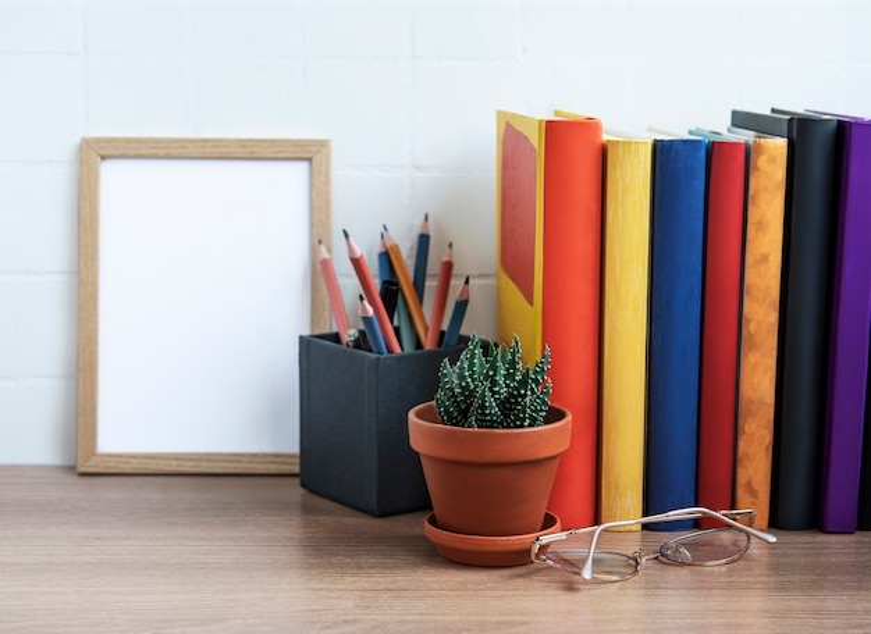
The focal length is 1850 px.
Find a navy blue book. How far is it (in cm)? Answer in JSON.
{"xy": [803, 310], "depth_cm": 105.3}
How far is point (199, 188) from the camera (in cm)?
119.4
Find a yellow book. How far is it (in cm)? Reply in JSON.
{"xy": [624, 326], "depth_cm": 104.7}
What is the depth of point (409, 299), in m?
1.17
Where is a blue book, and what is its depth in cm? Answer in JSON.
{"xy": [675, 324], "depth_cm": 104.9}
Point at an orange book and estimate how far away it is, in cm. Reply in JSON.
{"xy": [555, 275], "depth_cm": 104.6}
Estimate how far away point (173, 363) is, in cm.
119.3
